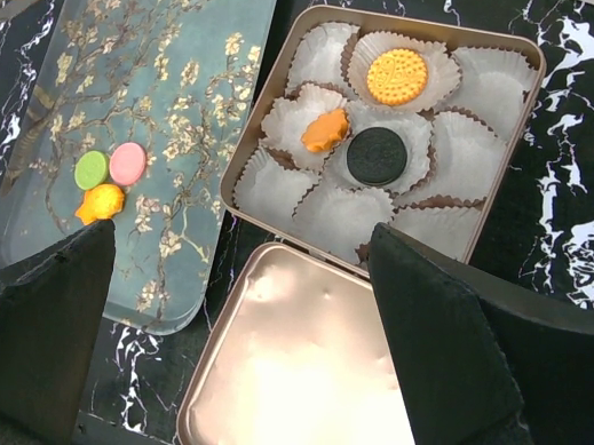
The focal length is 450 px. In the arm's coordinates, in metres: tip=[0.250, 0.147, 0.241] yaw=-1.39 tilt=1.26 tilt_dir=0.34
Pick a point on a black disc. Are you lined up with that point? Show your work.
Black disc: pixel (378, 152)
Spot straight below the gripper: (373, 291)
Offset right in the picture ~ 0.018 m
Offset up in the picture ~ 0.103 m
Picture right, in the arm's axes = (cos(yaw), sin(yaw)) = (cos(-1.39), sin(-1.39)) = (0.180, -0.984)
Picture up, in the arm's axes = (-sin(yaw), cos(yaw)) = (0.984, 0.180)
Move = offset right * picture right + offset up * picture up = 0.018 * (0.180, -0.984) + 0.103 * (0.984, 0.180) = (0.105, 0.001) m
Goal = tip + move = (0.250, 0.147) + (0.105, 0.001) = (0.355, 0.148) m
Distance to move = sqrt(0.105**2 + 0.001**2) = 0.105 m
Lined up (within 0.02 m)? 0.105 >= 0.02, so no
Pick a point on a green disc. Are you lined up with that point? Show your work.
Green disc: pixel (90, 171)
Spot straight below the gripper: (373, 291)
Offset right in the picture ~ -0.277 m
Offset up in the picture ~ 0.138 m
Picture right, in the arm's axes = (cos(yaw), sin(yaw)) = (cos(-1.39), sin(-1.39)) = (0.180, -0.984)
Picture up, in the arm's axes = (-sin(yaw), cos(yaw)) = (0.984, 0.180)
Move = offset right * picture right + offset up * picture up = -0.277 * (0.180, -0.984) + 0.138 * (0.984, 0.180) = (0.086, 0.297) m
Goal = tip + move = (0.250, 0.147) + (0.086, 0.297) = (0.336, 0.444) m
Distance to move = sqrt(0.086**2 + 0.297**2) = 0.309 m
Lined up (within 0.02 m)? 0.309 >= 0.02, so no
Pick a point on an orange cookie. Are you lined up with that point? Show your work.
Orange cookie: pixel (398, 73)
Spot straight below the gripper: (373, 291)
Offset right in the picture ~ 0.042 m
Offset up in the picture ~ 0.167 m
Picture right, in the arm's axes = (cos(yaw), sin(yaw)) = (cos(-1.39), sin(-1.39)) = (0.180, -0.984)
Picture up, in the arm's axes = (-sin(yaw), cos(yaw)) = (0.984, 0.180)
Move = offset right * picture right + offset up * picture up = 0.042 * (0.180, -0.984) + 0.167 * (0.984, 0.180) = (0.172, -0.011) m
Goal = tip + move = (0.250, 0.147) + (0.172, -0.011) = (0.422, 0.136) m
Distance to move = sqrt(0.172**2 + (-0.011)**2) = 0.172 m
Lined up (within 0.02 m)? 0.172 >= 0.02, so no
